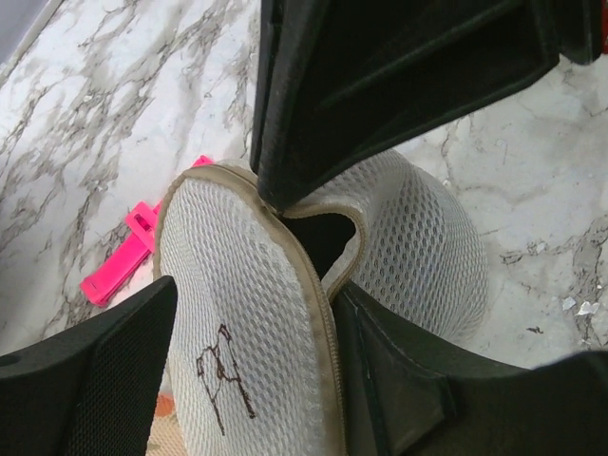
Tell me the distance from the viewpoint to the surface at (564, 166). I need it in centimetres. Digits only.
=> 29.2
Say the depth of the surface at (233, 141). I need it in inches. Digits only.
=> 14.4
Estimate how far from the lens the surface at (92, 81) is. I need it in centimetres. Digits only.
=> 43.9
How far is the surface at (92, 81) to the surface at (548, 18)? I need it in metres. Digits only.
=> 0.467
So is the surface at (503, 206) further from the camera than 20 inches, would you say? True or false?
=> false
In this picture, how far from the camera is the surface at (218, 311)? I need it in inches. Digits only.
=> 5.8
